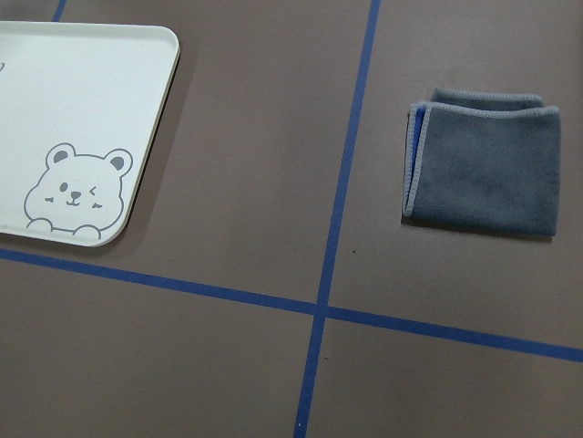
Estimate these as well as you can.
Guess how far the surface at <165, 394> is from the lens.
36.5 cm

Depth estimate for the surface at <85, 189>, please.
44.3 cm

how far away is the surface at <402, 187> from the camera in this shot
39.3 cm

I want to know how far the surface at <138, 387> is from the camera.
37.1 cm

What is the distance between the camera and the surface at <35, 234>?
42.3 cm

How far off is the surface at <278, 208> from the surface at <35, 234>?
24.7 cm

